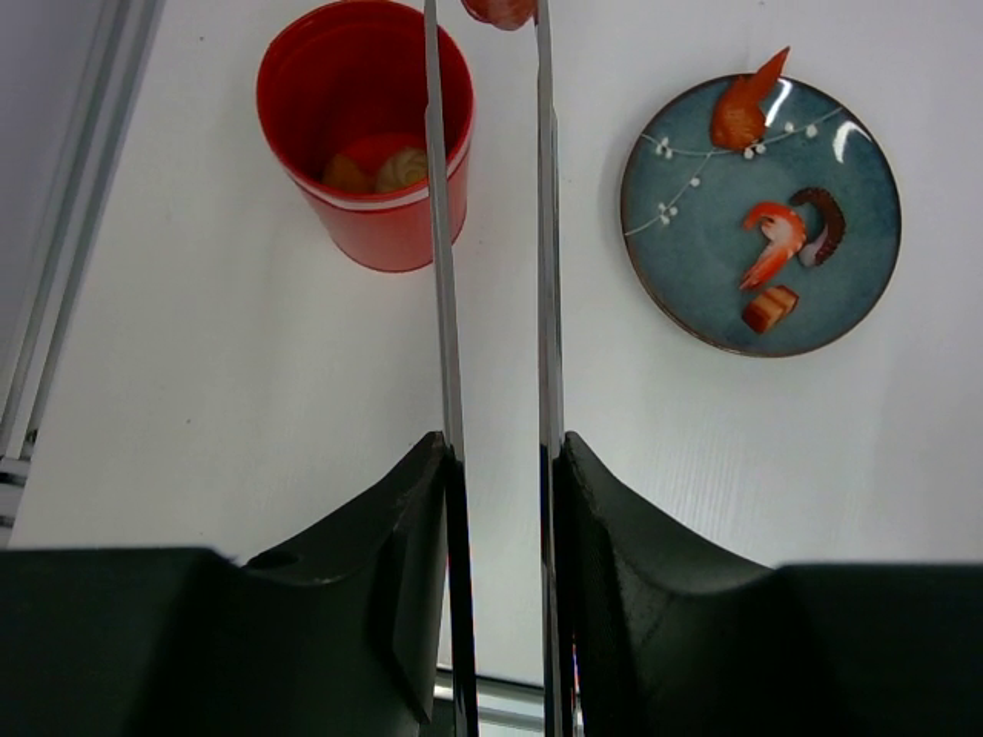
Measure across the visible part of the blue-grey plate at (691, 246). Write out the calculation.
Actual span ≈ 21.1 cm
Edge pixels: (621, 216), (900, 216)
Apparent span = 900 − 621 = 279 px
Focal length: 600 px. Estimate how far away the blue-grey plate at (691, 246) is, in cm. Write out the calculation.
Distance from the camera = focal length × actual span ÷ apparent span = 600 × 21.1 ÷ 279 = 45.4 cm
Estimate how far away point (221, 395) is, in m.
0.424
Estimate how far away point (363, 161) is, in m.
0.416
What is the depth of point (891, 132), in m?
0.471
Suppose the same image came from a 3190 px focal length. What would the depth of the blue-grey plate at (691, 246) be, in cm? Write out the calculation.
Distance from the camera = focal length × actual span ÷ apparent span = 3190 × 21.1 ÷ 279 = 241.3 cm
